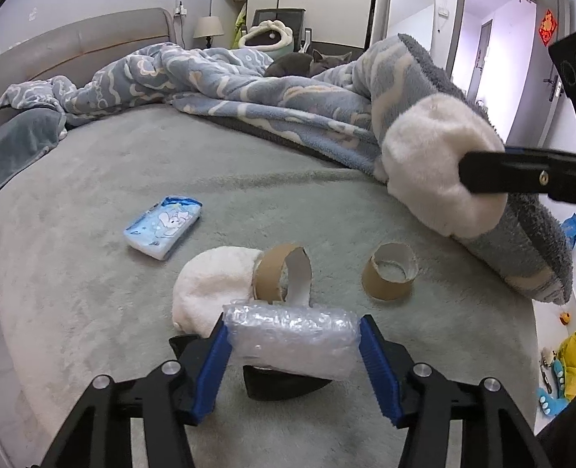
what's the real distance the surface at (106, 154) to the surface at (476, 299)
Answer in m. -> ~0.619 m
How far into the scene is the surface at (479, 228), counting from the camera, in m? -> Roughly 0.094 m from the viewpoint.
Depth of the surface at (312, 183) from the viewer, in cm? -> About 31.2 cm from the camera.
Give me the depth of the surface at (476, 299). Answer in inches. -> About 7.3 in from the camera.
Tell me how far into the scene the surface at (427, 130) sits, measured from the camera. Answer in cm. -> Estimated at 8.8 cm.
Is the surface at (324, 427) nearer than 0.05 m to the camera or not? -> nope
